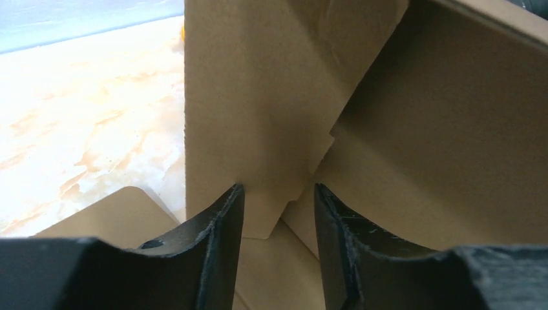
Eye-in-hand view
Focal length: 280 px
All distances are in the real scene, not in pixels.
From the spot at pixel column 369, row 212 to the spot at pixel column 40, row 167 it is 23.6 cm.
The estimated depth of the spot at pixel column 40, row 167 from the camera is 20.8 cm.
The distance between the camera and the spot at pixel column 238, row 224 comes out to 12.6 cm.
As the crow flies, the spot at pixel column 144, row 293 to the spot at pixel column 238, row 224 is 7.9 cm.
The spot at pixel column 144, row 293 lies at roughly 4.8 cm from the camera.
